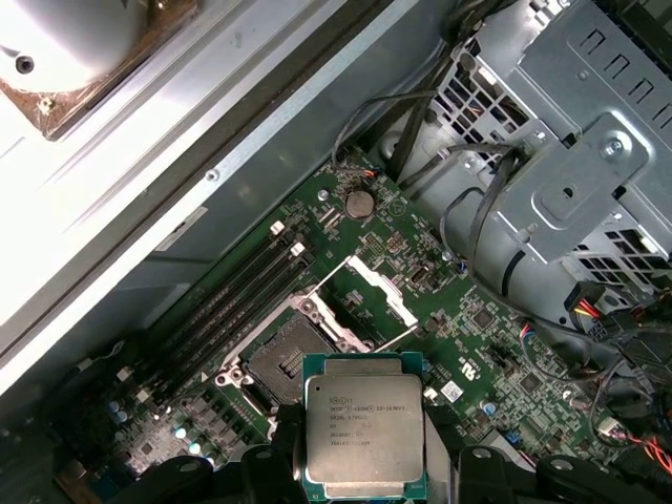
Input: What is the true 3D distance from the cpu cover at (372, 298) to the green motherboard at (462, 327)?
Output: 6.9 cm
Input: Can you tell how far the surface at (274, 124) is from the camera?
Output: 15.7 cm
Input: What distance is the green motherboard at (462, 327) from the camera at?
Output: 30.3 cm
